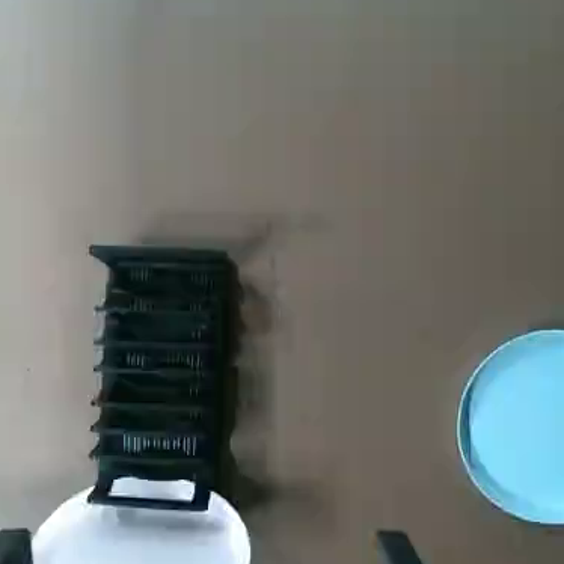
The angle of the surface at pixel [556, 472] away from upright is 89°.
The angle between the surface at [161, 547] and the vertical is 31°.
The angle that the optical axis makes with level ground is 85°.
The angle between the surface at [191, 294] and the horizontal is 2°.
